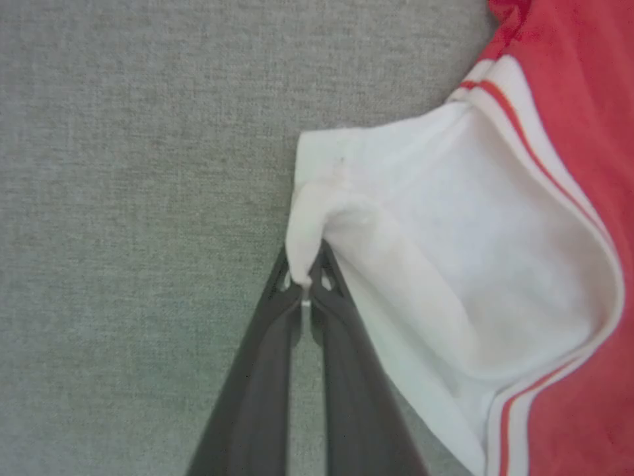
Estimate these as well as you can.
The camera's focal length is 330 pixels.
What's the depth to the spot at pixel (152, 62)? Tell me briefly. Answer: Looks like 0.097 metres.
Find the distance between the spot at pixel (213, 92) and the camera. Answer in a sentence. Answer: It's about 0.100 metres away.
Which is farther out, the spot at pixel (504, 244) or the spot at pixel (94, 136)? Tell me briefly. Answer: The spot at pixel (504, 244), I'd say.
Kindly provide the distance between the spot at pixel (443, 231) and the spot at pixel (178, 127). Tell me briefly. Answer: Somewhere around 0.099 metres.
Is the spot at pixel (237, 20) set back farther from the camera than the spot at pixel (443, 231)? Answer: nope
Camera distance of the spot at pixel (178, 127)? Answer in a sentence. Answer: That's 0.100 metres.
